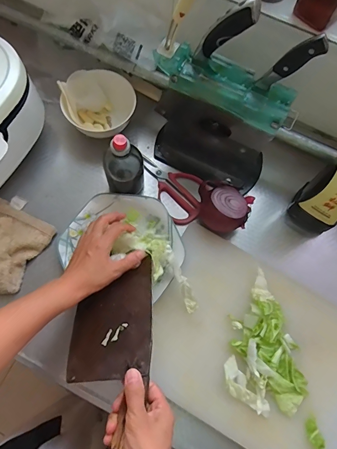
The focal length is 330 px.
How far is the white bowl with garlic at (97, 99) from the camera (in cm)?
63.5
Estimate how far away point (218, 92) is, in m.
0.459
